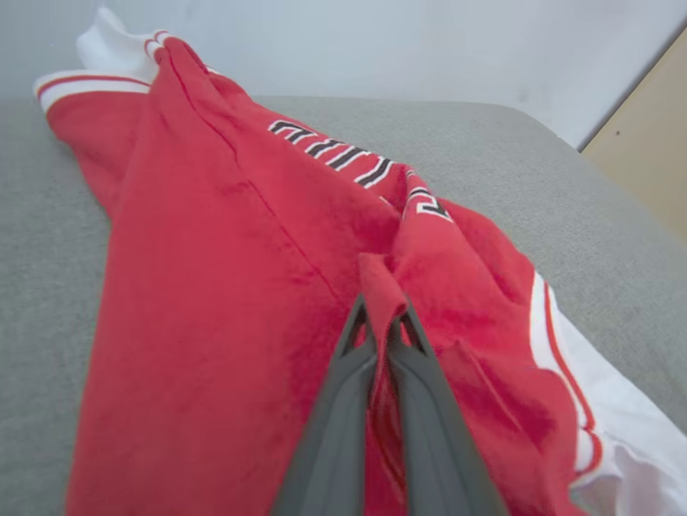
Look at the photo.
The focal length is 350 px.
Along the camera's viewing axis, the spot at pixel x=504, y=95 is 30.1 inches out.
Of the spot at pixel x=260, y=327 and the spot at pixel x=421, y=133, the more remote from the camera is the spot at pixel x=421, y=133.
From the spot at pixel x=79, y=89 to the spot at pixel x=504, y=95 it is 32.2 inches.
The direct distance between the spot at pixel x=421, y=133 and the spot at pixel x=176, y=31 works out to 11.7 inches.
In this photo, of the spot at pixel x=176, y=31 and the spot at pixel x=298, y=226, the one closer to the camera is the spot at pixel x=298, y=226.
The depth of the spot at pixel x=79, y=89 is 7.2 inches.
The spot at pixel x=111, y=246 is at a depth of 6.0 inches.
